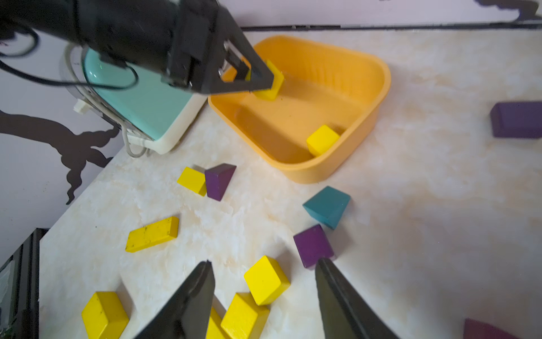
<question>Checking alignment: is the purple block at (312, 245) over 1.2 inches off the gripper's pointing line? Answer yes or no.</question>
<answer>yes</answer>
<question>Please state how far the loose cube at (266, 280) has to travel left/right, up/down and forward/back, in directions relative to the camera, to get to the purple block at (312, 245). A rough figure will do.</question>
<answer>2 inches to the right, 1 inch up and 0 inches back</answer>
